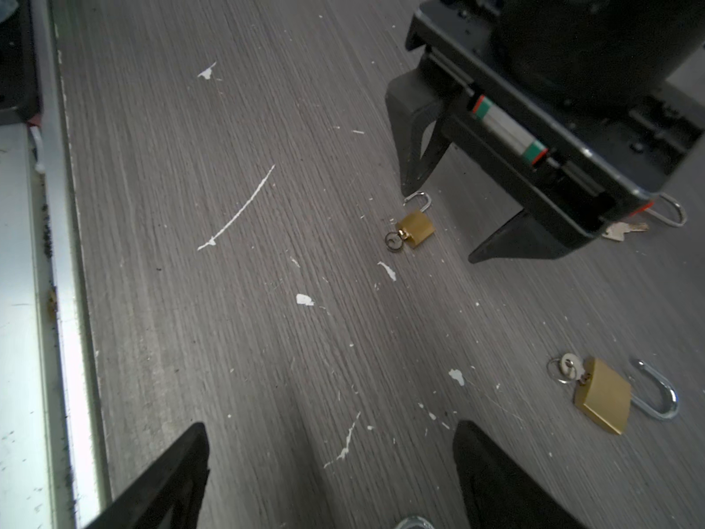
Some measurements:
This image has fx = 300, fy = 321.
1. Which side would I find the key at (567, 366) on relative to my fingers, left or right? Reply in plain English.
With respect to the fingers, the key at (567, 366) is located on the right.
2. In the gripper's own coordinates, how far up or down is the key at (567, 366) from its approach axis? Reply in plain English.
For the arm to point straight at the key at (567, 366), its up/down shift in the tool frame is 56 mm down.
